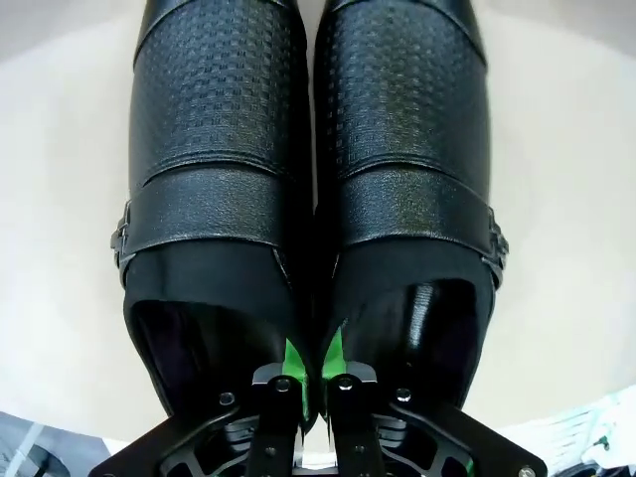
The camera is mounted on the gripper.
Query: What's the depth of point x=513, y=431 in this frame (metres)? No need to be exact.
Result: Close to 0.46 m.
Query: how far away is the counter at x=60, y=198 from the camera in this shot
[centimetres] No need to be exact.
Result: Estimated at 18 cm.
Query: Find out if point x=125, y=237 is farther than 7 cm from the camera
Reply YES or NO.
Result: YES
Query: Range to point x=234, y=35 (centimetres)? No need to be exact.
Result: 11 cm or so.
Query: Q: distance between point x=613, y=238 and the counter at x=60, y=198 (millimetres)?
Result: ~391 mm
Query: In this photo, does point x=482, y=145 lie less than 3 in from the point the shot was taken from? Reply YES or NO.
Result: NO
